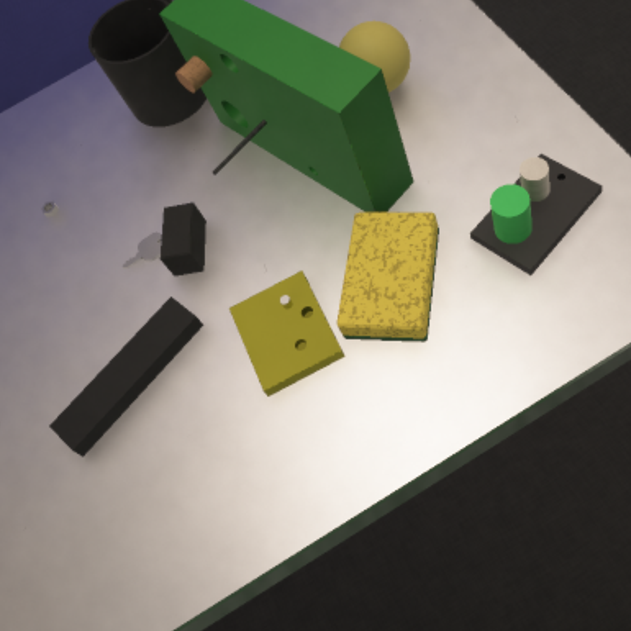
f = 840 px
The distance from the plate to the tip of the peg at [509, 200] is 4 centimeters.
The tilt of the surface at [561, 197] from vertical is 90 degrees.
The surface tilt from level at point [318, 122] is 90 degrees.
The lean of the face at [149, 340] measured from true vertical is 90 degrees.
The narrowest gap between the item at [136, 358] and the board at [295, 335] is 3 centimeters.
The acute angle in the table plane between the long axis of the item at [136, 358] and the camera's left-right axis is 48 degrees.
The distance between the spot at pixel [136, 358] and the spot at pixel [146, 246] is 12 centimeters.
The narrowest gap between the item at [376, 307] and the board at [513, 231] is 3 centimeters.
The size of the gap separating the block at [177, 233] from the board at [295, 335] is 5 centimeters.
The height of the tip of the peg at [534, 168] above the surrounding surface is 3 centimeters.
